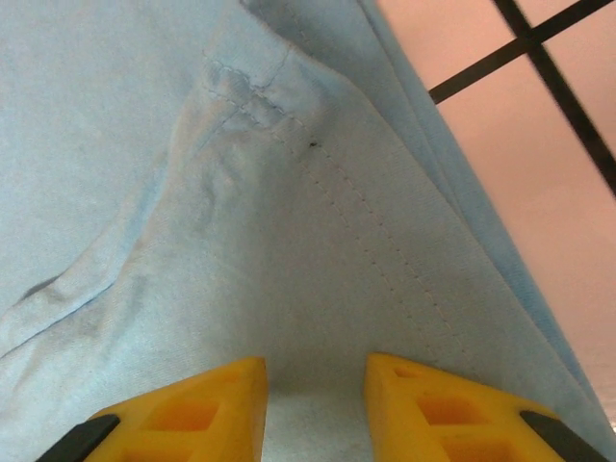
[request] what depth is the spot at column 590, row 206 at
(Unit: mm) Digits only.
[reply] 81
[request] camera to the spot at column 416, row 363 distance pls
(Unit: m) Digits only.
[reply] 0.089
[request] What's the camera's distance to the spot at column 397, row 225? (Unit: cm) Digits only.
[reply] 9.1
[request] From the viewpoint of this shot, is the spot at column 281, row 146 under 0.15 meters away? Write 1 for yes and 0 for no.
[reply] 1
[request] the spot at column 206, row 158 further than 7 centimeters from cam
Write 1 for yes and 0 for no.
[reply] 1
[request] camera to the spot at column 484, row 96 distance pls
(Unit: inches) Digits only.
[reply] 3.4
